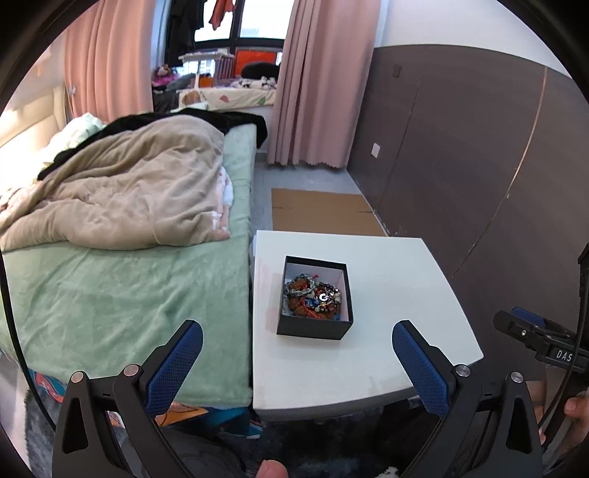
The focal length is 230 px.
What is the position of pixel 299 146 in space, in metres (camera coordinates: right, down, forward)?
(0.021, -0.863, 1.649)

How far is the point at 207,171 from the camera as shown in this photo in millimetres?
595

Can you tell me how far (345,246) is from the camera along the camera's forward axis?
1.650ft

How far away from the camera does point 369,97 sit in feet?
4.480

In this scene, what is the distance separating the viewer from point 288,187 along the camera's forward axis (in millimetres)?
1571

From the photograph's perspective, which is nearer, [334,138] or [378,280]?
[378,280]

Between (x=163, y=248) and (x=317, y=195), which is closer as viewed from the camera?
(x=163, y=248)

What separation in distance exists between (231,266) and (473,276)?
0.842 meters

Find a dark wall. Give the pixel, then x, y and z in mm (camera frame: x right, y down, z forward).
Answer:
[459,147], at (686, -454, 686)

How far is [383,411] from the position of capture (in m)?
0.592

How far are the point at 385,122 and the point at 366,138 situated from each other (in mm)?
283

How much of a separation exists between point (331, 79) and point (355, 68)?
211mm

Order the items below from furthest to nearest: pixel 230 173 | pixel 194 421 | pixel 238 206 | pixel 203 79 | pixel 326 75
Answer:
pixel 203 79
pixel 326 75
pixel 230 173
pixel 238 206
pixel 194 421

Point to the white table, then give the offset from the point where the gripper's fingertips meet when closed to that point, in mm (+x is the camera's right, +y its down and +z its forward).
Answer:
(387, 279), offset (190, 16, 316)

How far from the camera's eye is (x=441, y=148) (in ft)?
2.608

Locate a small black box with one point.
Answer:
[312, 327]

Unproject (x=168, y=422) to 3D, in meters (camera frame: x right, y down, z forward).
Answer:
(-0.169, 0.221, 0.204)

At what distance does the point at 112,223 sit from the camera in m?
0.372

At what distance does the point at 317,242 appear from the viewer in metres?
0.499

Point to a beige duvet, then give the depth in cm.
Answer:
(122, 202), 40.3 cm

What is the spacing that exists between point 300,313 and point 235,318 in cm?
10.8

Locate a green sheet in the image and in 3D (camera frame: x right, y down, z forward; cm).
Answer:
(122, 293), at (-32.2, 7.0, 32.4)
